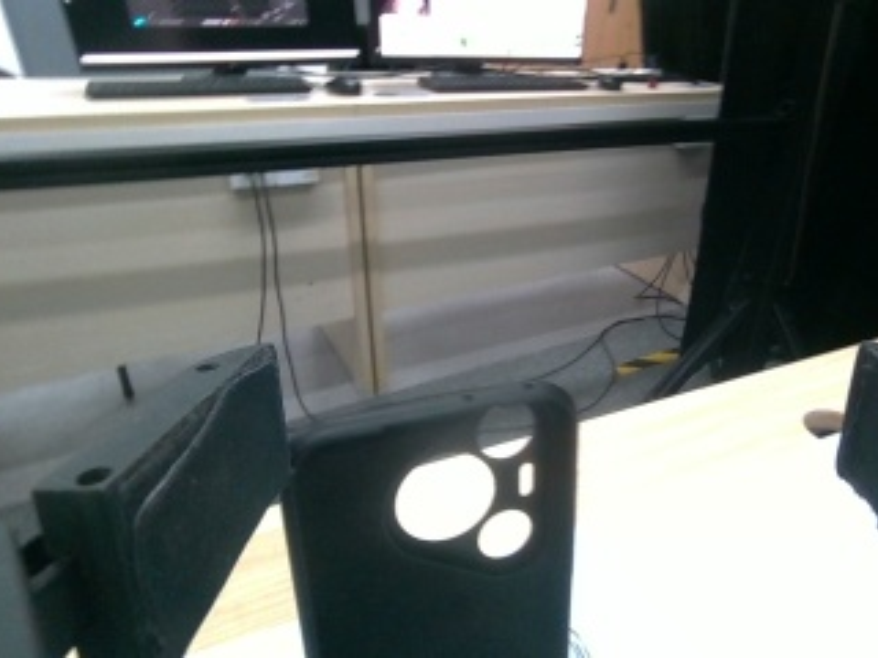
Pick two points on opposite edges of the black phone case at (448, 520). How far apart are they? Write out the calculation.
Real size ≈ 7.8 cm
Edge pixels: (286, 520), (572, 520)
Size in pixels = 572 - 286 = 286 px
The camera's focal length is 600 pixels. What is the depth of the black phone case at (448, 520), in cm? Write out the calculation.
Depth = focal length × real size / size in pixels = 600 × 7.8 / 286 = 16.4 cm
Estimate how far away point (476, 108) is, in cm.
136.7
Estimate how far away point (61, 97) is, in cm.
117.7
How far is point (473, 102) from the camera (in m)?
1.359
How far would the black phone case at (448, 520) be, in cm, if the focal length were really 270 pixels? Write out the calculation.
Depth = focal length × real size / size in pixels = 270 × 7.8 / 286 = 7.4 cm
